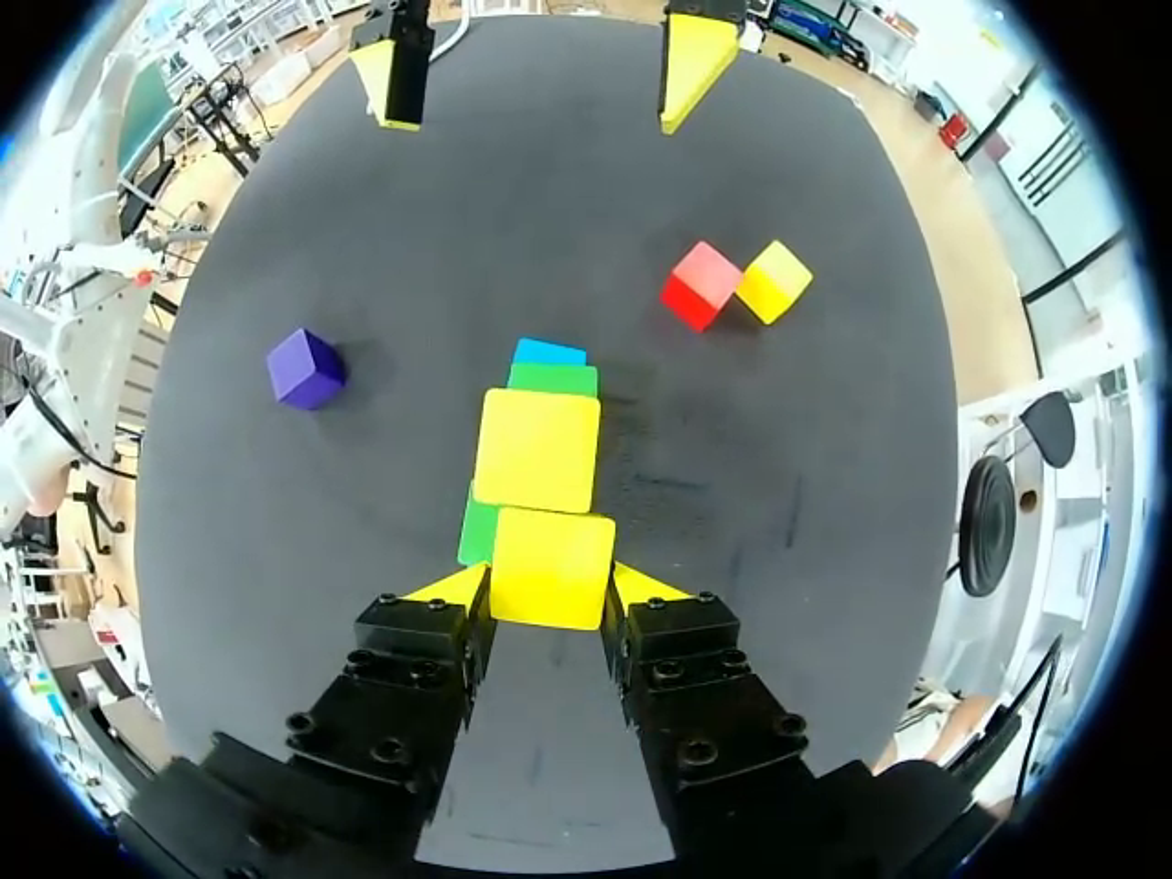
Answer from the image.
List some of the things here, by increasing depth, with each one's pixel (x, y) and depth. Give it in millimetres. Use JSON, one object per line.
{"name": "green cube", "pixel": [478, 526], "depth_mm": 123}
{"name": "green cube", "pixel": [522, 376], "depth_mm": 127}
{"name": "blue cube", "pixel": [528, 348], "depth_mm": 163}
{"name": "purple cube", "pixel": [306, 372], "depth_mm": 163}
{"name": "red cube", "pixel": [704, 281], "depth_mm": 172}

